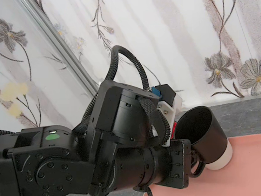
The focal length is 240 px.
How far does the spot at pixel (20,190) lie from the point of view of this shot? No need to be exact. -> About 26 cm
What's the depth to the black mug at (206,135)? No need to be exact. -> About 42 cm
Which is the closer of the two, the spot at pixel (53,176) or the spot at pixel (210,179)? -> The spot at pixel (53,176)
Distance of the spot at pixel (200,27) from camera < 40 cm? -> No
